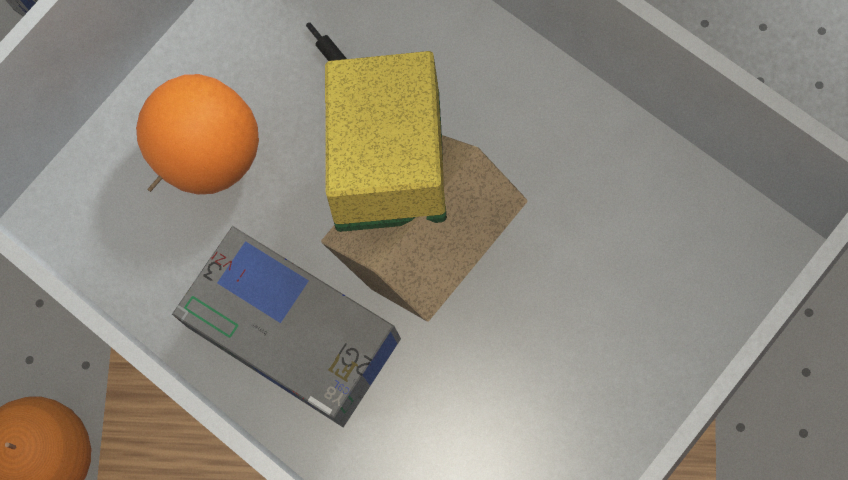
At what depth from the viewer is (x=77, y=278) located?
86.6 centimetres

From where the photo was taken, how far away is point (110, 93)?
89.4 centimetres

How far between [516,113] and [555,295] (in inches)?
4.33

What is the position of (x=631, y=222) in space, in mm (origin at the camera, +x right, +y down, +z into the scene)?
(116, -10, 845)

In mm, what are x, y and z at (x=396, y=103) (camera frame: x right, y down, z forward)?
(-14, -71, 783)

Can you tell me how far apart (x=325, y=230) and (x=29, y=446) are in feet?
0.66

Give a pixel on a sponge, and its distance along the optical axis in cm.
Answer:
(383, 141), 77.0 cm

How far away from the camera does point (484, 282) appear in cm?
84.4

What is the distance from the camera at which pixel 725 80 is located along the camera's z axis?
744 mm

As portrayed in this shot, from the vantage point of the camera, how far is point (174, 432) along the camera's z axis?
2.756 feet

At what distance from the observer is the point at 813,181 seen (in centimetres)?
77.4

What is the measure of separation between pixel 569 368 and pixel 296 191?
0.613 feet

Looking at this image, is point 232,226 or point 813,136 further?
point 232,226

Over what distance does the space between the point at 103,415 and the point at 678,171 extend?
352 mm

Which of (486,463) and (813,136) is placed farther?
(486,463)

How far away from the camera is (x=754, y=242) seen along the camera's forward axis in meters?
0.84

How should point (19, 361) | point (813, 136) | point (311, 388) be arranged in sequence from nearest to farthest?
1. point (813, 136)
2. point (311, 388)
3. point (19, 361)

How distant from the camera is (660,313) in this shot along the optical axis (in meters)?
0.83
